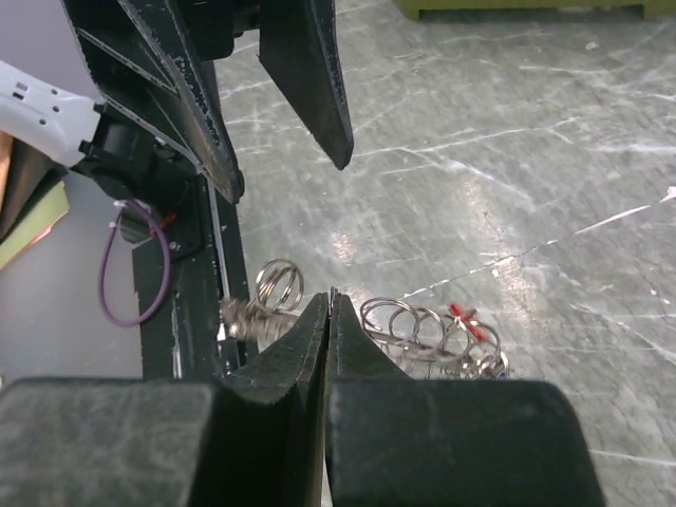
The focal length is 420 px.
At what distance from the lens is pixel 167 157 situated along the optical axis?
1.756 feet

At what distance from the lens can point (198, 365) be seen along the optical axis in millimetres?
465

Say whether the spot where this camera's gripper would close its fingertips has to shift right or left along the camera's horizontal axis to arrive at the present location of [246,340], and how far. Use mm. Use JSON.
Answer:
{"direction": "left", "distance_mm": 104}

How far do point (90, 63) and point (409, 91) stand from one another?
39.1 centimetres

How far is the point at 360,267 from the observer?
0.433m

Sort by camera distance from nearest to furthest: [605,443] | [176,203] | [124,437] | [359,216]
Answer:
[124,437], [605,443], [359,216], [176,203]

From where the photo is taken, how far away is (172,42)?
0.397 ft

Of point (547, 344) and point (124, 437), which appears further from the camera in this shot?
point (547, 344)

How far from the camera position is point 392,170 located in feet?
1.501

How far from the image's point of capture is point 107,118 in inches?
17.25

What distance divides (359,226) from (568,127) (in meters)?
0.228

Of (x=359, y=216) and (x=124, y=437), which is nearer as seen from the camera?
(x=124, y=437)

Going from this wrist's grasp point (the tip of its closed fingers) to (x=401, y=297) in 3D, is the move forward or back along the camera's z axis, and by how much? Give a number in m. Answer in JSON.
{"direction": "forward", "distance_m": 0.257}

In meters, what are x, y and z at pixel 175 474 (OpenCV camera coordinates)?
(-0.012, 0.016, 0.030)

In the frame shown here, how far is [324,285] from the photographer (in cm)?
44.2

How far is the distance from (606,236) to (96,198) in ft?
2.208

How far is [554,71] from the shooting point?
0.425 m

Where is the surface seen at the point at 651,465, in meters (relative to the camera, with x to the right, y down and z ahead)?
(0.220, 0.154, 0.296)

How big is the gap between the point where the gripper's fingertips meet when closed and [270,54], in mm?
107

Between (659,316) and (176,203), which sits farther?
(176,203)

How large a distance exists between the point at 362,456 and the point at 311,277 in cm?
42.3

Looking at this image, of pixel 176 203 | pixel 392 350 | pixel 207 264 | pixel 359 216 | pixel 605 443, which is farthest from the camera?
pixel 176 203

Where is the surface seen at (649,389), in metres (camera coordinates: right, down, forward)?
(0.229, 0.104, 0.310)

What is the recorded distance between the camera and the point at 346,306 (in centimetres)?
12.8

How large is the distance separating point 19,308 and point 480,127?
69.1cm

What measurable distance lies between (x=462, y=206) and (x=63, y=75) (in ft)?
2.326

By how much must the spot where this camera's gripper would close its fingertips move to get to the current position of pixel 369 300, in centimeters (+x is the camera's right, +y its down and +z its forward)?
(2.8, 3.0, 25.8)
